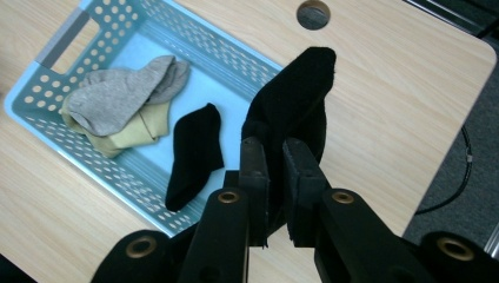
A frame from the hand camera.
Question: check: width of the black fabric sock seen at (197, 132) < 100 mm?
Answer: yes

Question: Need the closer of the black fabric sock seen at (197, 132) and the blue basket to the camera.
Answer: the black fabric sock

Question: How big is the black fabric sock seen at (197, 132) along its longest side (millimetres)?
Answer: 115 mm

